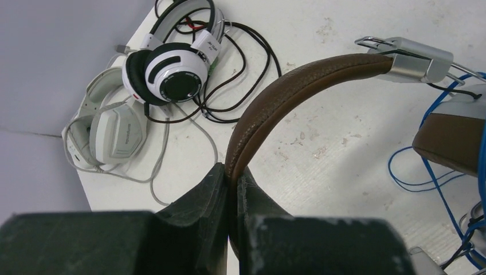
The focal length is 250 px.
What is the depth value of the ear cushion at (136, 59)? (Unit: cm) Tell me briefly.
From the lens, the ear cushion at (136, 59) is about 39.7 centimeters away.

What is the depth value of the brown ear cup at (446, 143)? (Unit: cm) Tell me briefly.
From the lens, the brown ear cup at (446, 143) is about 13.2 centimeters away.

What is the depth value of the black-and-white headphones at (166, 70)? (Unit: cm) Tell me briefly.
From the lens, the black-and-white headphones at (166, 70) is about 36.1 centimeters away.

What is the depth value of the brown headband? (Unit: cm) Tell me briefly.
From the lens, the brown headband is about 11.0 centimeters away.

